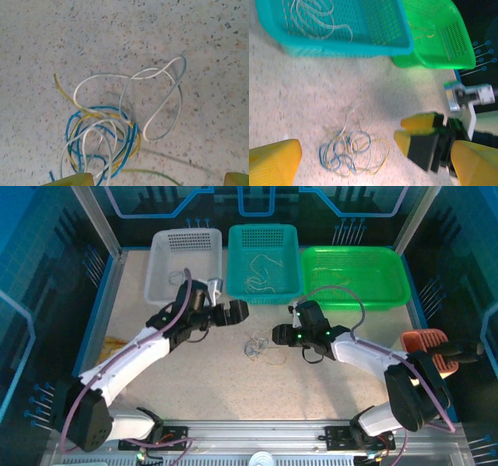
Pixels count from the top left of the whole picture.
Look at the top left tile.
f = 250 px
What distance is there between the surface at (x=80, y=153) and the surface at (x=12, y=163)? Use mm. 93
The surface at (x=224, y=66) is how far from the camera? Use mm. 159
Could you estimate how far the surface at (x=80, y=153) is from the camera? Use mm. 218
How far from the camera would you say the surface at (x=91, y=115) is? Use mm. 205
Compute the norm of the vector from the surface at (x=91, y=115) to the surface at (x=224, y=66). Use mm. 110
What is the true 3D distance from the surface at (x=80, y=90) to the surface at (x=207, y=142)? Use mm. 122
